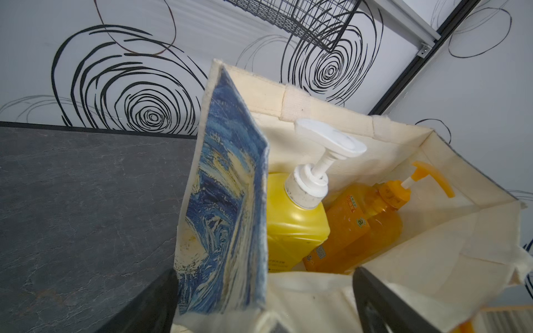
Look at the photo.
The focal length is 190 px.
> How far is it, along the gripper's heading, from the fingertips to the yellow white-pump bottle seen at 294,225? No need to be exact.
Approx. 6 cm.
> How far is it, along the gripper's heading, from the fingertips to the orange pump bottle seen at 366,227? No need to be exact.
Approx. 14 cm.
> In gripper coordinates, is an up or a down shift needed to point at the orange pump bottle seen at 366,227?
Down.
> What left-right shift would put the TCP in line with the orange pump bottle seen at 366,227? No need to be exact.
Right by 15 cm.
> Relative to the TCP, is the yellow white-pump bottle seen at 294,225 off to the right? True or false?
True.
